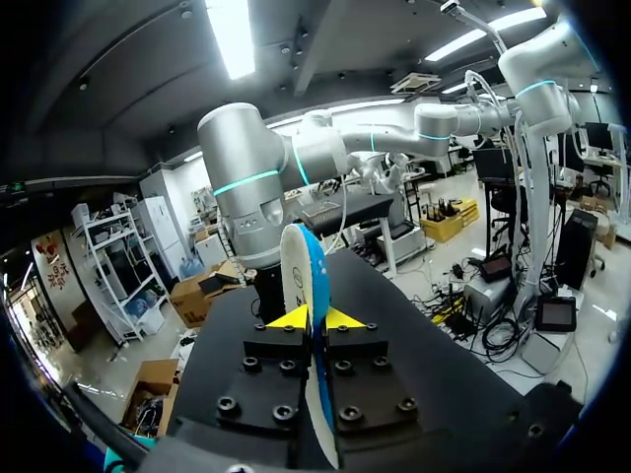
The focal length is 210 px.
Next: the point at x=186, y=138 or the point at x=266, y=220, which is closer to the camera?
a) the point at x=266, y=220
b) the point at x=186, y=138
a)
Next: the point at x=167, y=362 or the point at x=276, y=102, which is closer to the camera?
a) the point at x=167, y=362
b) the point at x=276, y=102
a)
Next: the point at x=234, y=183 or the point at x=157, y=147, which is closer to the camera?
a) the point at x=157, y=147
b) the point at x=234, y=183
b)
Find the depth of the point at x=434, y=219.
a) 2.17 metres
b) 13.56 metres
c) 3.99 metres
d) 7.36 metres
a)
